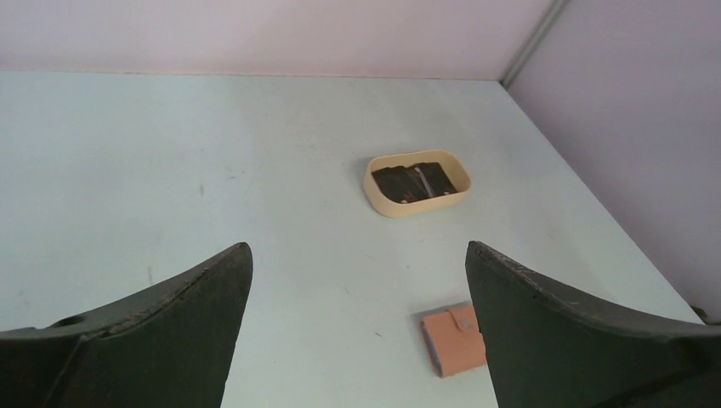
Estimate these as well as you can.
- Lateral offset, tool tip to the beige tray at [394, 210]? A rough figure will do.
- Seen from the wrist camera, the beige tray is offset from the fingertips by 5 cm to the right.
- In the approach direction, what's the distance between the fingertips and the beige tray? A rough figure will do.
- For the fingertips to be even with the beige tray, the arm must advance 27 cm.
